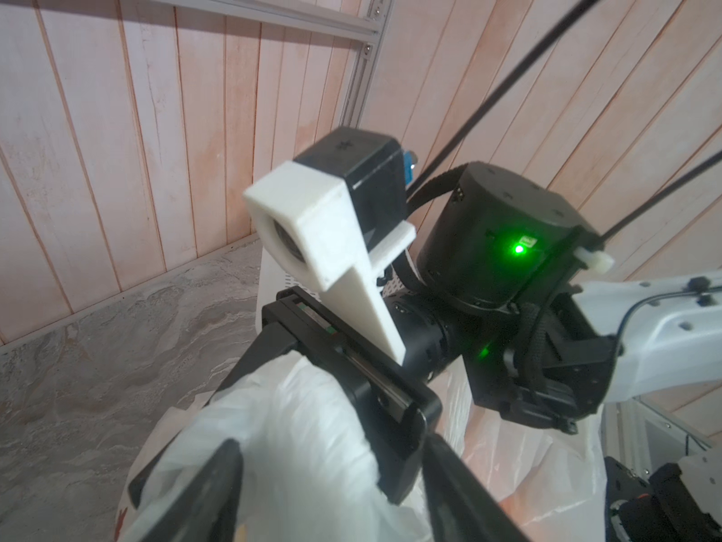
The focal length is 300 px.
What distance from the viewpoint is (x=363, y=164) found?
90 millimetres

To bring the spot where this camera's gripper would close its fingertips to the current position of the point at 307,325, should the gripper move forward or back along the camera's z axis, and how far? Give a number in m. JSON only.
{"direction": "forward", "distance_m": 0.047}

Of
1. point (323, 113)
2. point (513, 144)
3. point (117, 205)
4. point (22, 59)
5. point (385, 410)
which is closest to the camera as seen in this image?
point (385, 410)

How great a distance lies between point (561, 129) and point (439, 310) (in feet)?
1.87

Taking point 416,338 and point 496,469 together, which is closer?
point 416,338

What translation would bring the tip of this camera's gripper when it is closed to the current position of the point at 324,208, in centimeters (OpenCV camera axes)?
(-0.1, -6.8, -1.1)

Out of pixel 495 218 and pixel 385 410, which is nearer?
pixel 385 410

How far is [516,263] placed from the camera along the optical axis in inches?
6.16

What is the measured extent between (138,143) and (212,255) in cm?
21.8

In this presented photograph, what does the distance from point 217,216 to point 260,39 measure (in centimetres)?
28.8

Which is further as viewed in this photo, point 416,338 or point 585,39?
point 585,39

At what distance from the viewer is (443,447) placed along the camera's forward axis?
8.6 cm

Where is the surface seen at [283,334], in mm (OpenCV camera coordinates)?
(-37, 28, 139)

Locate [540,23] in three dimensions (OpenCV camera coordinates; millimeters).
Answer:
(294, -385, 543)

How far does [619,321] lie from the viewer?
203 mm

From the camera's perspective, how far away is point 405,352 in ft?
0.49

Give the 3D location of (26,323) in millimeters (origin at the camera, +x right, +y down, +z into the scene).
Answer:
(-452, 66, 366)

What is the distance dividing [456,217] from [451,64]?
0.59m

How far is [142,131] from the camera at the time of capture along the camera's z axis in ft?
1.27

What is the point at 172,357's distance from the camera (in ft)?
1.30

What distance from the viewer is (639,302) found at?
0.682ft

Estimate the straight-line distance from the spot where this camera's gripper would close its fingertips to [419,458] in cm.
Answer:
4.3

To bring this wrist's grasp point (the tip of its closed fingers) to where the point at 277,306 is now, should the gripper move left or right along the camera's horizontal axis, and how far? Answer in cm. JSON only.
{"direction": "left", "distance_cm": 3.5}

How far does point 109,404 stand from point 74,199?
24.5 cm

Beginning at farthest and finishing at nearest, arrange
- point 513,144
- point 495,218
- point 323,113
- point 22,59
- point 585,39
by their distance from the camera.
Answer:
point 323,113 > point 513,144 > point 585,39 > point 22,59 > point 495,218

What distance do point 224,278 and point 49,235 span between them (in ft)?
0.78

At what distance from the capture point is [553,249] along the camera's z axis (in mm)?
153
